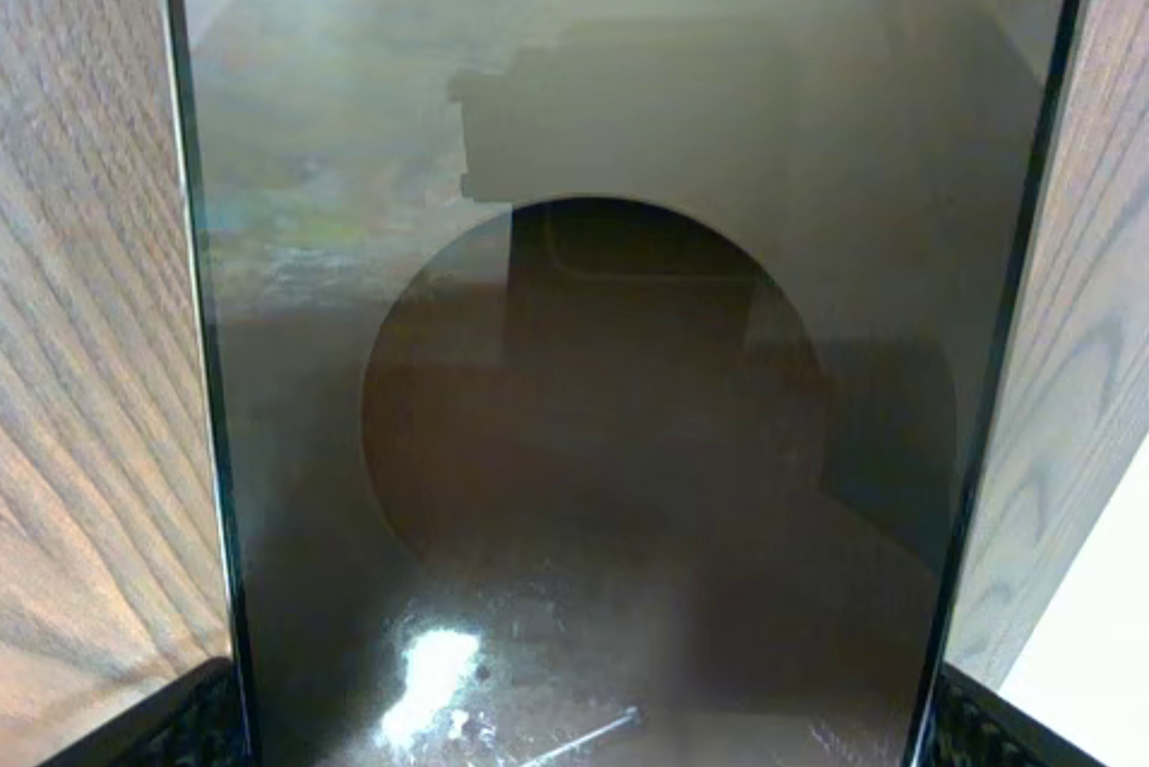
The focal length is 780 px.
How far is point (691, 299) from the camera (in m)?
0.077
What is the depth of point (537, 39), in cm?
7.1
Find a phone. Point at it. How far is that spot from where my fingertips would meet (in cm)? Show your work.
Where the fingertips would meet: at (569, 706), depth ~ 9.5 cm
Phone: at (611, 234), depth ~ 7.6 cm
Ahead = object depth - fingertip depth = 7.6 - 9.5 = -1.9 cm
Right of the fingertips ~ 0.4 cm
Down from the fingertips ~ -5.3 cm
Distance = sqrt(ahead**2 + right**2 + down**2) = sqrt((-1.9)**2 + 0.4**2 + (-5.3)**2) = 5.6 cm
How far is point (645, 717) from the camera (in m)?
0.090
